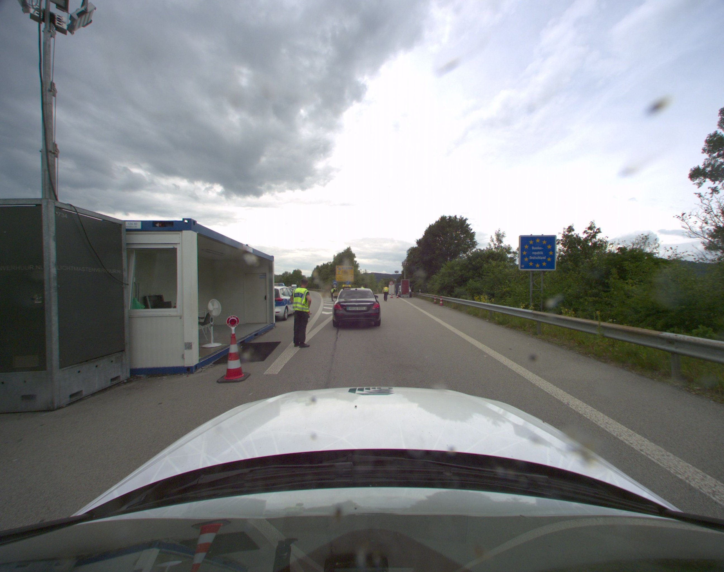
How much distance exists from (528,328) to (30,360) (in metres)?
11.4

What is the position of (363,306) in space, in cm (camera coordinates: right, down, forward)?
(-13, 78, 967)

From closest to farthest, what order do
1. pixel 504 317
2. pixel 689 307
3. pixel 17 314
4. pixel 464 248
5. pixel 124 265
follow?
1. pixel 17 314
2. pixel 124 265
3. pixel 689 307
4. pixel 504 317
5. pixel 464 248

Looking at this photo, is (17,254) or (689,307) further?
(689,307)

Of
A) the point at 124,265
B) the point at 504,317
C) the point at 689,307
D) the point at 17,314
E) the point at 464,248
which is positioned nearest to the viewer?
the point at 17,314

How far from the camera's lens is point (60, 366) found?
3.59 metres

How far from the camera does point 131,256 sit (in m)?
4.96

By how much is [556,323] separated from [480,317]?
588 centimetres

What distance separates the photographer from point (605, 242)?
13.9 metres

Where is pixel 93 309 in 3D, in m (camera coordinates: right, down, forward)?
(-4.10, 0.37, 4.06)

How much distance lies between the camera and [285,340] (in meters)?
7.79

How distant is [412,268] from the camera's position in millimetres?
59287

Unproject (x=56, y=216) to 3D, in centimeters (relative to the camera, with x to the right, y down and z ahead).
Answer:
(-409, -89, 356)

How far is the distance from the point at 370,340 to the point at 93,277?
571 cm

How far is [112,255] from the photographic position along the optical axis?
4462 mm

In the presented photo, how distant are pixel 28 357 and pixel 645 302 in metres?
11.6

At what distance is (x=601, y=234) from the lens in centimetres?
1279

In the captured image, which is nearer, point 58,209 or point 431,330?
point 58,209

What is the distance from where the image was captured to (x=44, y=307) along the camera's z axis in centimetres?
352

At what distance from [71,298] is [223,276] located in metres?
7.15

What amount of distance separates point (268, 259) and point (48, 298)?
664 cm

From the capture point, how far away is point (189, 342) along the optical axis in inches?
195

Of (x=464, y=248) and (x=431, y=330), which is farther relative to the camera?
(x=464, y=248)
